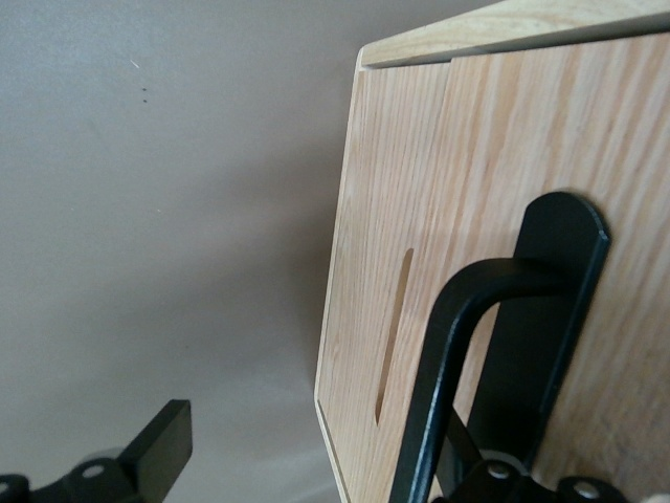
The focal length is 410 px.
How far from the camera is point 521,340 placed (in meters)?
0.124

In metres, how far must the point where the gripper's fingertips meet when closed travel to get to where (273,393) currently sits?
0.265

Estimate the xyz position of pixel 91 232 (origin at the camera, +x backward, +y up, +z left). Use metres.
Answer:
(-0.307, 0.019, 0.187)

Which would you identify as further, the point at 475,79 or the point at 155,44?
the point at 155,44

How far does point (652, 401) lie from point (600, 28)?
0.096 meters

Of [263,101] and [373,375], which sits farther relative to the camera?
[263,101]

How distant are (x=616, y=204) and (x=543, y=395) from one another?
0.182 ft

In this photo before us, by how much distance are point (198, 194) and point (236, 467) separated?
299 mm

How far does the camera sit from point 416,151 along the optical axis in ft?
0.672

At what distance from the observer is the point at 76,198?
29.6cm

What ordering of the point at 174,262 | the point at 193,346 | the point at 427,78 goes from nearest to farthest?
the point at 427,78 → the point at 174,262 → the point at 193,346

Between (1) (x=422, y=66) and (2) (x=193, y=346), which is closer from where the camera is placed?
(1) (x=422, y=66)

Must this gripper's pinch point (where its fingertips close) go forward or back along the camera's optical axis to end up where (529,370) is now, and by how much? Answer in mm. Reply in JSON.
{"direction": "back", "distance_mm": 43}

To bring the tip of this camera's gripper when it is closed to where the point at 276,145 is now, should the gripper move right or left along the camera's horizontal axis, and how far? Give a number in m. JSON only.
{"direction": "left", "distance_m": 0.036}

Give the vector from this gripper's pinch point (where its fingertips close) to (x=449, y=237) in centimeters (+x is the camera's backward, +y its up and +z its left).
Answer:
(-0.8, 6.1, -5.9)

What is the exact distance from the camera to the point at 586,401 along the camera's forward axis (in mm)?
105

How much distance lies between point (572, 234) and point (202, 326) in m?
0.319

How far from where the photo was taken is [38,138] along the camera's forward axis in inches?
10.86

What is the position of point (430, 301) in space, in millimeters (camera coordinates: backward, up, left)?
(-187, -20, -43)

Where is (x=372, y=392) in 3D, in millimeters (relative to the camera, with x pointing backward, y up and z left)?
(-262, -87, -22)

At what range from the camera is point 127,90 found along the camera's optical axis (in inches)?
11.00

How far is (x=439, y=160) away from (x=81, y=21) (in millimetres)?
248

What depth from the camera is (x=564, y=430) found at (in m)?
0.111

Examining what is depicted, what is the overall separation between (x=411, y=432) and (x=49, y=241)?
0.999 ft

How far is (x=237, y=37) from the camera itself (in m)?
0.285

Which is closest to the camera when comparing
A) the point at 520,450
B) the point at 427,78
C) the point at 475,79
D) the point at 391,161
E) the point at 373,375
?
the point at 520,450

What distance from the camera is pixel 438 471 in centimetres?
13.2
